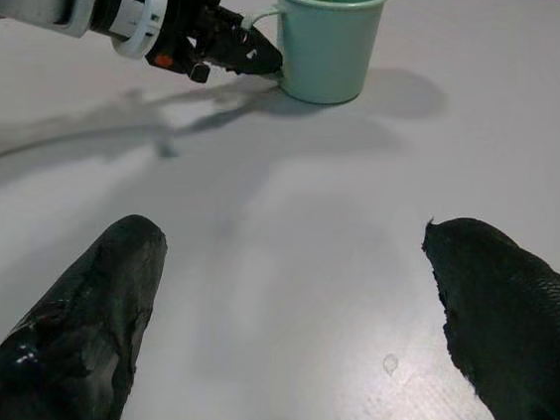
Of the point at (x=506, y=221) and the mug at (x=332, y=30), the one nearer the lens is the point at (x=506, y=221).
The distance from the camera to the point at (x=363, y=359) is 18.9 centimetres.
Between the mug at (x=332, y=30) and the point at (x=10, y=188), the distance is 24.5 centimetres.
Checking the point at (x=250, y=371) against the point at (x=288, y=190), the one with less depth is the point at (x=250, y=371).
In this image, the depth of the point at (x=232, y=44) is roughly 27.1 centimetres.
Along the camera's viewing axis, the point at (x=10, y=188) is 25.4 centimetres out.
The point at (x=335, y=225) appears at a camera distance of 24.3 centimetres.
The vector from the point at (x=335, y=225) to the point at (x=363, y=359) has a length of 8.1 centimetres.
